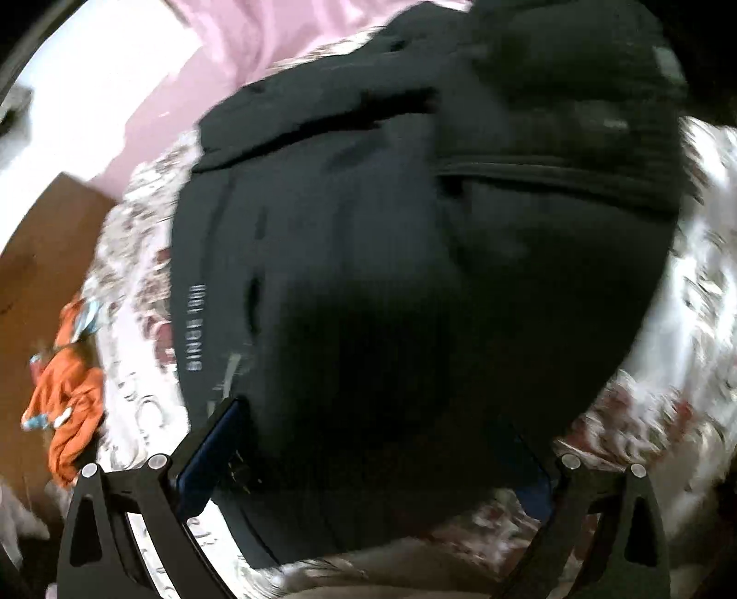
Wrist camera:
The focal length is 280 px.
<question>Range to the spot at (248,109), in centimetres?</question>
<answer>It's roughly 30 cm from the lens.</answer>
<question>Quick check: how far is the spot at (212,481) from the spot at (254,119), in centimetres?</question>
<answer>It's about 38 cm.</answer>
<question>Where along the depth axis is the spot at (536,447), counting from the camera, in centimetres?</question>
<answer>It's roughly 7 cm from the lens.</answer>
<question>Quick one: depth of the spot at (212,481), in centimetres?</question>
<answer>It's 8 cm away.</answer>
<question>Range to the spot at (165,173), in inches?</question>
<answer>Maybe 29 in.</answer>
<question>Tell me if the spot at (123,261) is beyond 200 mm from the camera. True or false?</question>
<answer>True</answer>
